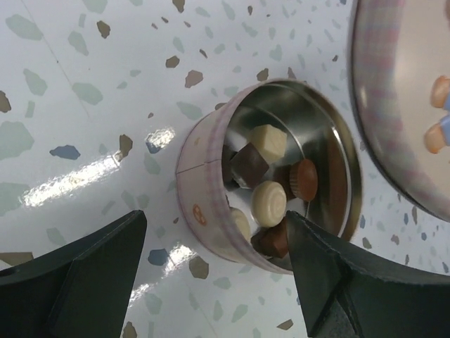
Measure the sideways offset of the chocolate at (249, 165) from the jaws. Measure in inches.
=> 0.9 in to the right.
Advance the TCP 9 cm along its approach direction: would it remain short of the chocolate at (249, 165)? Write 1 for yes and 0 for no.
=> 0
